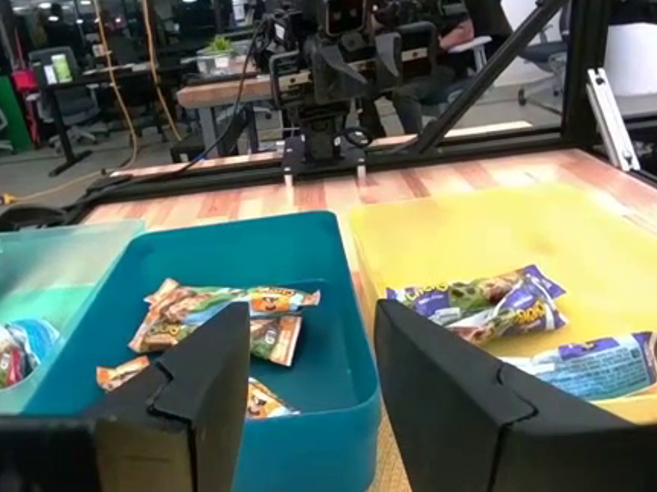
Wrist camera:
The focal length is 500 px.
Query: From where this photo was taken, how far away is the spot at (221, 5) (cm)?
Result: 377.8 cm
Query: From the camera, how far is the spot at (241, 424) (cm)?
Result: 9.2 cm
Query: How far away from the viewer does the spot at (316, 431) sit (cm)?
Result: 22.5 cm
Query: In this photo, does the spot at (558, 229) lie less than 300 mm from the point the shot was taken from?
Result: no
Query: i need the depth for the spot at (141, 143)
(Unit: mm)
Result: 3966 mm
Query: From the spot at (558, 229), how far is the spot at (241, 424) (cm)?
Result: 42.2 cm
